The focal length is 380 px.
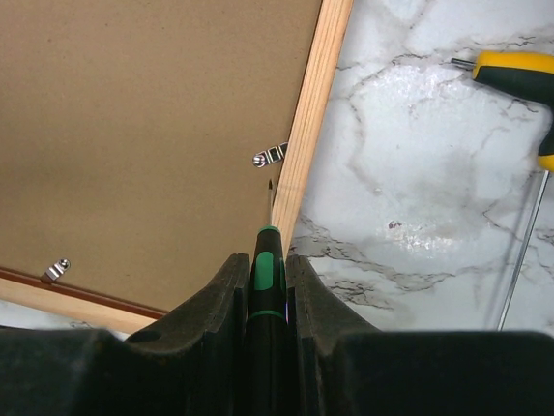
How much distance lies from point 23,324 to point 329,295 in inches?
9.72

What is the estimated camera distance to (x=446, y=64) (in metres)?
0.20

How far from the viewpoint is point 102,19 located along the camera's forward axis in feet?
0.66

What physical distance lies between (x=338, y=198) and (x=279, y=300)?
10.9cm

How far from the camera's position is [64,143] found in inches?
8.54

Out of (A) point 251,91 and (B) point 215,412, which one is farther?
(A) point 251,91

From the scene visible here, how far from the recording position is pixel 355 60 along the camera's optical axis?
0.20 metres

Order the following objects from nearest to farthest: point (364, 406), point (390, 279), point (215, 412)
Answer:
point (364, 406)
point (215, 412)
point (390, 279)

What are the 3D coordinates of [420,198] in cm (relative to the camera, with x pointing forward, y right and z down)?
(21.2, 8.1, -0.5)

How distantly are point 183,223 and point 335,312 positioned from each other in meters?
0.15

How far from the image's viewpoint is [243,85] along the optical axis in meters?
0.20

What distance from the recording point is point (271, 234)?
0.15m

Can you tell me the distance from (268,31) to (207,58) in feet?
0.11

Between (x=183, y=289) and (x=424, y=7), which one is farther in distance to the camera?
(x=183, y=289)

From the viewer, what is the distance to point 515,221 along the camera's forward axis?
0.21m

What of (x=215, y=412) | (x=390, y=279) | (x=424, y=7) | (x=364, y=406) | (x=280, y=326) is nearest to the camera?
(x=364, y=406)

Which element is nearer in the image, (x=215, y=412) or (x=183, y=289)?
(x=215, y=412)

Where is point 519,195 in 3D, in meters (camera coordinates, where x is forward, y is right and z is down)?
(0.206, 0.135, -0.007)

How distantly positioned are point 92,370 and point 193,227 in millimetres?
184

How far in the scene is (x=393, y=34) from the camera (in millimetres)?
197

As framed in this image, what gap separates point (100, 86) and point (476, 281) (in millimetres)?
240

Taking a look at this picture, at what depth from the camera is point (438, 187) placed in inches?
8.28

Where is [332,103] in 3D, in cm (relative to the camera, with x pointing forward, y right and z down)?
(20.7, 3.0, -5.7)
